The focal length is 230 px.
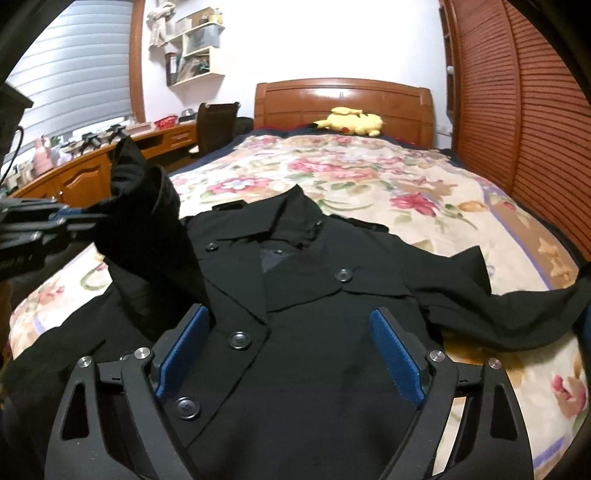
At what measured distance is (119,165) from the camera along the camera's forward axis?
125 mm

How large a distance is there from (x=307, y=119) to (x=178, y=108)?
1.343m

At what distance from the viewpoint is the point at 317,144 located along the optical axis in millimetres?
1288

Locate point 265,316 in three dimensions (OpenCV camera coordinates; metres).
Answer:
(-0.026, 0.080, 0.242)

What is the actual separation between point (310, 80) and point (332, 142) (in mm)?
698

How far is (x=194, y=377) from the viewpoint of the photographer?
0.554 ft

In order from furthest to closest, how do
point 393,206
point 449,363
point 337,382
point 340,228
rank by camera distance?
point 393,206
point 340,228
point 337,382
point 449,363

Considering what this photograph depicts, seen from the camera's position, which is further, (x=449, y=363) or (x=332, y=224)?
(x=332, y=224)

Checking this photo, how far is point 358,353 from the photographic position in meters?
0.185

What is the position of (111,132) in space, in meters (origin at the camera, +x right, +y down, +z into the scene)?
(-1.228, -0.782, 1.068)

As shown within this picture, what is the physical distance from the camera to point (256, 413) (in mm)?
141

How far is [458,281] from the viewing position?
200 millimetres

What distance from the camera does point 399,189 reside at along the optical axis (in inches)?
23.47

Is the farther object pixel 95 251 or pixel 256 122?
pixel 256 122

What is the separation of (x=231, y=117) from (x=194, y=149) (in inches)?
15.28

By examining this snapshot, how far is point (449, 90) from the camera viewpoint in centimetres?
113.9

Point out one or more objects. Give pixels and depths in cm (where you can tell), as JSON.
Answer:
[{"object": "wooden headboard", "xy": [344, 100], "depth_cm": 144.0}, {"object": "black double-breasted coat", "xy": [314, 332], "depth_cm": 21.9}, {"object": "yellow plush toy", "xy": [351, 122], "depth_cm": 132.7}, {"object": "slatted wooden wardrobe", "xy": [525, 111]}, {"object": "desk", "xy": [103, 163], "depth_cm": 91.0}, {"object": "floral bedspread", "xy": [369, 177], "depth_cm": 70.3}]

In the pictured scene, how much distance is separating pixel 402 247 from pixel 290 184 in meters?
0.427
